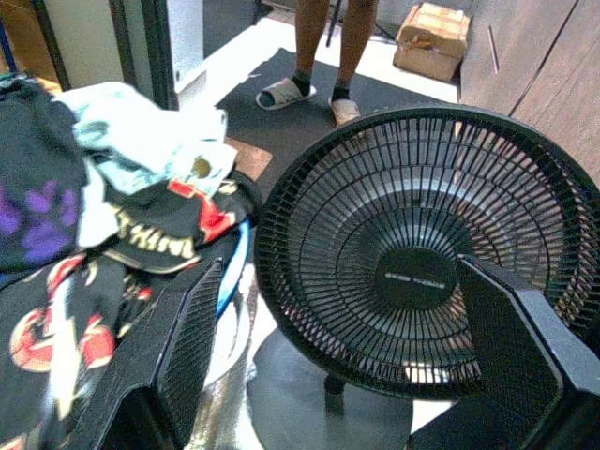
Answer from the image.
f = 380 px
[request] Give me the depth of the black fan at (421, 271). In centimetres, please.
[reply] 37.1cm.
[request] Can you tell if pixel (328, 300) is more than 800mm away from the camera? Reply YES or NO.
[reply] NO.
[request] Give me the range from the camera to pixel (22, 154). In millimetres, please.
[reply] 278mm.
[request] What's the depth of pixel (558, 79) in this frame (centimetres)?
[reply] 74.4cm.
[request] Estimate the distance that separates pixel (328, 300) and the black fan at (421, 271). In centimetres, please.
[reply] 10.5cm.
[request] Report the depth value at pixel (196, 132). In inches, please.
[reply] 13.5in.
